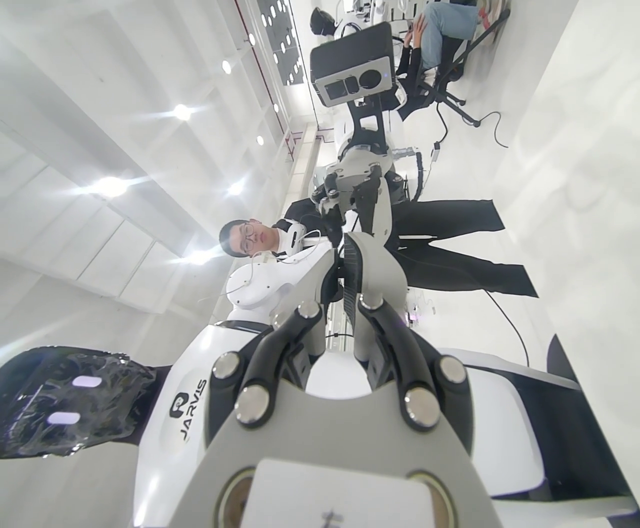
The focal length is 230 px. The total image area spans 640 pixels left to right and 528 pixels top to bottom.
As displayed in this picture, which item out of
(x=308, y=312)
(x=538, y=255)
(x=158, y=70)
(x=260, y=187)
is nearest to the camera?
(x=308, y=312)

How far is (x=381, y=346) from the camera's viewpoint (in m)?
0.077

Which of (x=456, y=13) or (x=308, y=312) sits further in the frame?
(x=456, y=13)

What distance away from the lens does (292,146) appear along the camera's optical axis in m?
6.591

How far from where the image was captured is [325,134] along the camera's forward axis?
6581 millimetres

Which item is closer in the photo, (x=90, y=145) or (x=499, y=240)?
(x=499, y=240)

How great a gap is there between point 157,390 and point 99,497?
13.097 feet

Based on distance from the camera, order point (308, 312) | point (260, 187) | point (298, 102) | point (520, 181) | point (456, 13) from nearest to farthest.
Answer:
point (308, 312), point (520, 181), point (456, 13), point (260, 187), point (298, 102)

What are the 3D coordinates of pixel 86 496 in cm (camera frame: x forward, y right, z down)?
(235.8, -276.0, 272.4)

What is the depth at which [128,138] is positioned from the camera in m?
3.136

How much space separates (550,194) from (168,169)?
4614 millimetres

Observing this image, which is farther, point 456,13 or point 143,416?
point 456,13

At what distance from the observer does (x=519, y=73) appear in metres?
1.463

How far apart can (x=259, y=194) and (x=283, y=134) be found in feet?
7.189

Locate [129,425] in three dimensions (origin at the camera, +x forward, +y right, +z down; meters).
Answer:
(0.397, -0.375, 0.320)

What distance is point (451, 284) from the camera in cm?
92.6

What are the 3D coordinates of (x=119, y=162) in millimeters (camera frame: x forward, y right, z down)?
(3158, -3117, -1192)

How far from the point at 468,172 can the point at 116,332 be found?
16.153 ft

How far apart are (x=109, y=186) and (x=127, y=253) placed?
0.947m

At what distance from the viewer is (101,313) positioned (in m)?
3.000

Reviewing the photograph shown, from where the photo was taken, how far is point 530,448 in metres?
0.305

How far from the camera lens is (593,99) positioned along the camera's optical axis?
25.5 cm

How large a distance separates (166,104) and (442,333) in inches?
209.44
